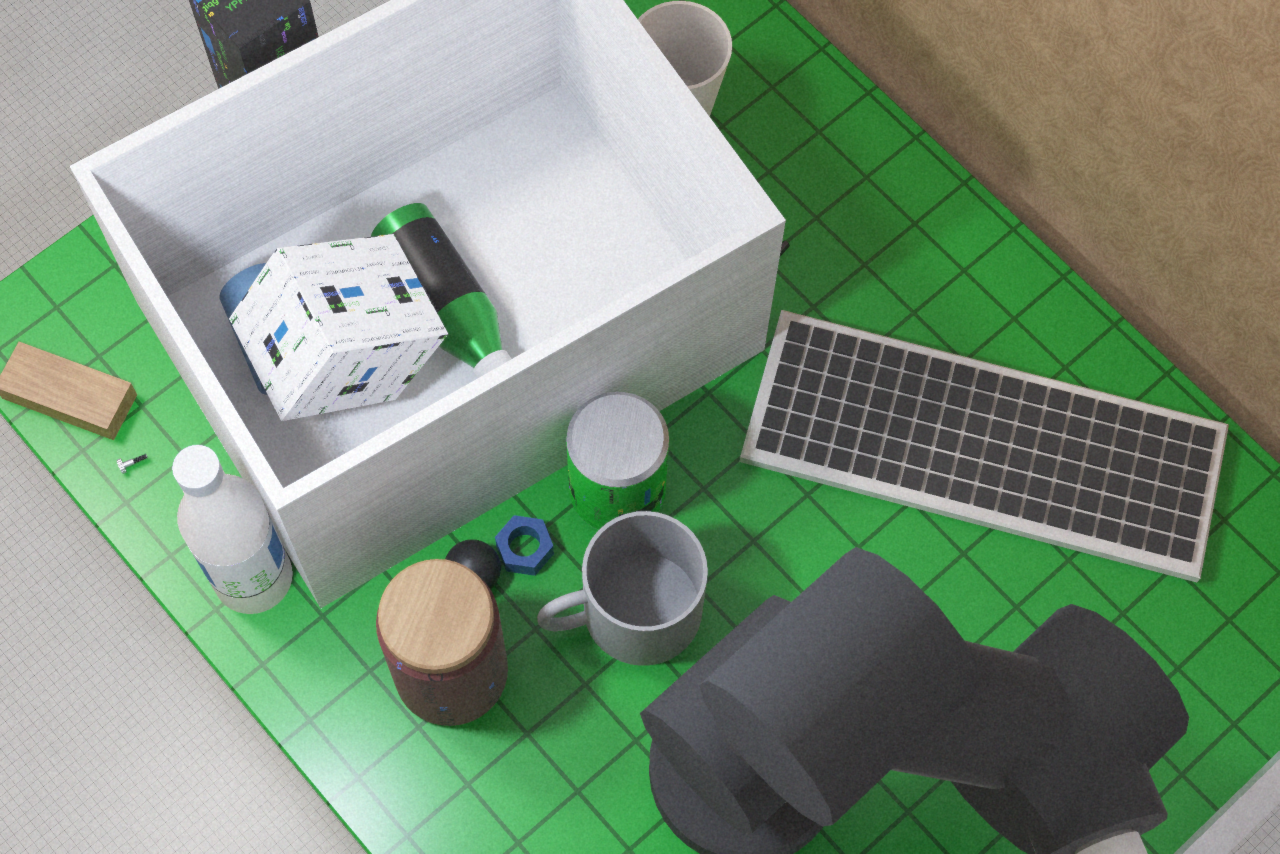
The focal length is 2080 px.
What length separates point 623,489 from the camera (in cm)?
149.3

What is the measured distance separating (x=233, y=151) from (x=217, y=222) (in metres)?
0.09

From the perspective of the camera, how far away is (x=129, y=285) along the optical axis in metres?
1.61

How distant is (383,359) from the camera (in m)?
1.50

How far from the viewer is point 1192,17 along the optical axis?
1.38 meters

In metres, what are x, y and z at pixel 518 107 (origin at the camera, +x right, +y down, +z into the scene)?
(-0.100, -0.264, 1.721)

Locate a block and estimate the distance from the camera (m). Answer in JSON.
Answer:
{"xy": [66, 390], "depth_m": 1.600}

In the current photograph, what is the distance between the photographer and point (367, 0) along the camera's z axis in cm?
262.3

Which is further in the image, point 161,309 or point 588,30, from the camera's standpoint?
point 588,30

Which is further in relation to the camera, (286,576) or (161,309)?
(286,576)

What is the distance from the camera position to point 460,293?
1.60 meters

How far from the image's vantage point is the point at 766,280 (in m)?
1.52

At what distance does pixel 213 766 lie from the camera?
7.399 feet

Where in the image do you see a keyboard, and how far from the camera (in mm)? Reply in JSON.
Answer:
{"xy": [987, 445], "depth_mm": 1599}

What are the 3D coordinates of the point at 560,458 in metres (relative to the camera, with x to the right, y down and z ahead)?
(-0.061, 0.024, 1.586)

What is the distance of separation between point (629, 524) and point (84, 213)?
124.0 cm

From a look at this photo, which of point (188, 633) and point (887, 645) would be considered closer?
point (887, 645)

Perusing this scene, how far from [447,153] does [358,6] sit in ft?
3.23

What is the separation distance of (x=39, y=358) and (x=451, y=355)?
1.041ft
